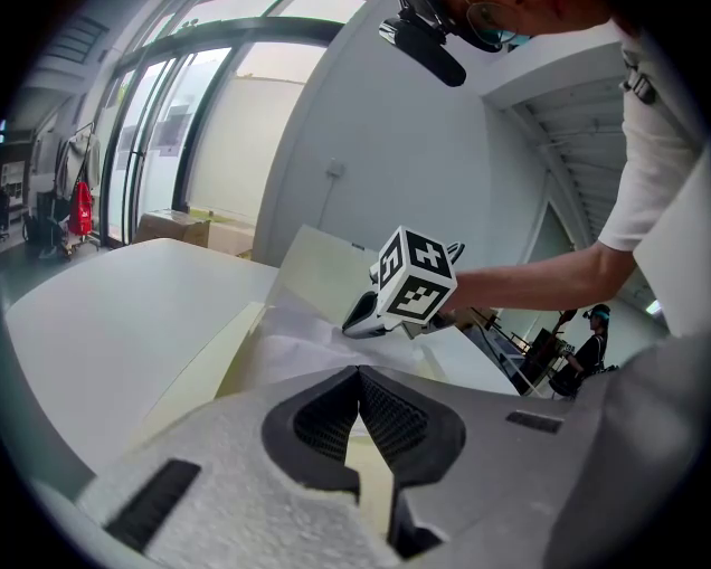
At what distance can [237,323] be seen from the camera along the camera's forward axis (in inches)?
7.47

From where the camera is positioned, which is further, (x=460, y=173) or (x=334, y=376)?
(x=460, y=173)

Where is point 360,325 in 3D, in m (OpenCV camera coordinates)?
(0.008, 0.063, 0.252)

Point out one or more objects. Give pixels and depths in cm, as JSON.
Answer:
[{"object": "paper", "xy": [299, 352], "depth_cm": 23.6}]

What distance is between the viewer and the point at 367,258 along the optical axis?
17.14 inches

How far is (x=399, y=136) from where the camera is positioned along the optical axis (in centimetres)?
85.2

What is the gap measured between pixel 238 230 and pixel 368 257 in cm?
143.2

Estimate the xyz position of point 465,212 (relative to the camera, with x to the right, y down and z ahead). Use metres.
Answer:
(0.825, -0.536, 1.080)

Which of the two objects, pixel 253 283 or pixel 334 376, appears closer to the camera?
pixel 334 376

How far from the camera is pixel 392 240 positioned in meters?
0.194

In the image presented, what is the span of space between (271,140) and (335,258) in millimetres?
1385

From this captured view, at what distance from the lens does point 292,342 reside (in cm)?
24.3

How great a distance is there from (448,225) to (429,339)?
1000 millimetres

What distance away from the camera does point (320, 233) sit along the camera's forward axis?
1.374 feet

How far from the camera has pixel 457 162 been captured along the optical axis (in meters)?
0.938

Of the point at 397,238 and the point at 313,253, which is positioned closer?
the point at 397,238

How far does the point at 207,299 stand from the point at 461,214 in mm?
1454

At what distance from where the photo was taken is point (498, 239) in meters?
1.194
